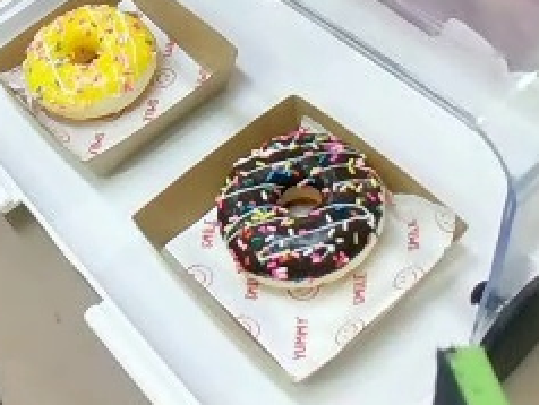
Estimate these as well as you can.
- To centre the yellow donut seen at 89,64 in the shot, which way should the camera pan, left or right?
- Left
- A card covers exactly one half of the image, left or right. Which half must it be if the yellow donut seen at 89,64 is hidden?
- Left
